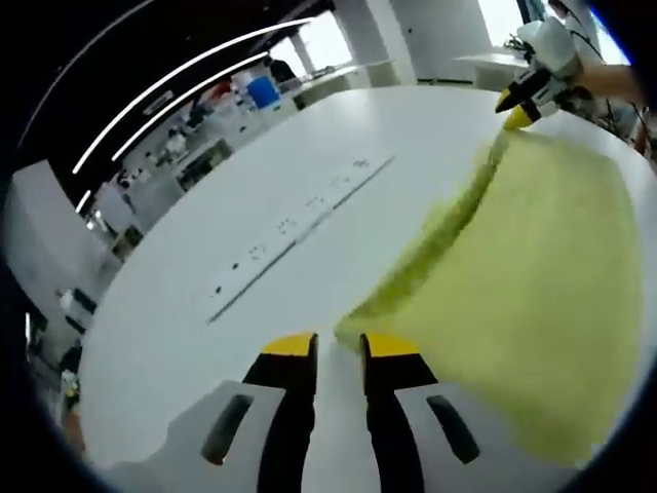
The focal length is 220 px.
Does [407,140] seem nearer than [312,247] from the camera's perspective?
No

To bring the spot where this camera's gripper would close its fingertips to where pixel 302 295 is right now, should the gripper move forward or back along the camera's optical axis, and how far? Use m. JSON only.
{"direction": "forward", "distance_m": 0.046}

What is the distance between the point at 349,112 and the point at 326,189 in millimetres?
349

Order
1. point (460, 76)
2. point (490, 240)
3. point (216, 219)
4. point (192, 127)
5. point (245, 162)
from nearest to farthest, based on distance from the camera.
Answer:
1. point (490, 240)
2. point (216, 219)
3. point (245, 162)
4. point (460, 76)
5. point (192, 127)

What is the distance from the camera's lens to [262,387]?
0.209 feet

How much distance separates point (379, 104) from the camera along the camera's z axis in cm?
46.7

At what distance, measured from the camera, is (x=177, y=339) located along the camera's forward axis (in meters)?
0.183

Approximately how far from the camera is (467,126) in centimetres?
26.4

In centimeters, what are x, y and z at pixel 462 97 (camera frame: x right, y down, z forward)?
(29.9, -34.4, 37.0)

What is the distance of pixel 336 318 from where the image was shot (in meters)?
0.147

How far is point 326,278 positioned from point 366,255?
0.122 ft

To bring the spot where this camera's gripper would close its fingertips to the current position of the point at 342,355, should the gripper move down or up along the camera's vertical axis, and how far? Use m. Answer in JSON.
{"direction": "down", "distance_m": 0.023}

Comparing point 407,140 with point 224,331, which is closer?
point 224,331

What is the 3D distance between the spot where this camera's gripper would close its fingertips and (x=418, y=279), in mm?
65

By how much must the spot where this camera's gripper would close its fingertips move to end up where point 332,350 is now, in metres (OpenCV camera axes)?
(-0.001, 0.021, 0.007)

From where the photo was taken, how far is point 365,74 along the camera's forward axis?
2.283 meters

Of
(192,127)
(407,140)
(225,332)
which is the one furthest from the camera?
(192,127)

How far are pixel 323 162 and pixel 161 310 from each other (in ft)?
1.100

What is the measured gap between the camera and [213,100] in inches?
172.83

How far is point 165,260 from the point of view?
327mm

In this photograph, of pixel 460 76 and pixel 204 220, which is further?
pixel 460 76

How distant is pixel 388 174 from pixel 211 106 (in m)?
6.586

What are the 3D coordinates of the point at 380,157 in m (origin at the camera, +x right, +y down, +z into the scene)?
(0.058, -0.112, 0.272)

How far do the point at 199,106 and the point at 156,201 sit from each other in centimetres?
511.7

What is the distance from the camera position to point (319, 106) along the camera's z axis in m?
0.684

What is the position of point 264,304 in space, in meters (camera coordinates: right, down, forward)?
(-0.063, 0.055, 0.178)

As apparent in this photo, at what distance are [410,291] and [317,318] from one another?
6.8cm
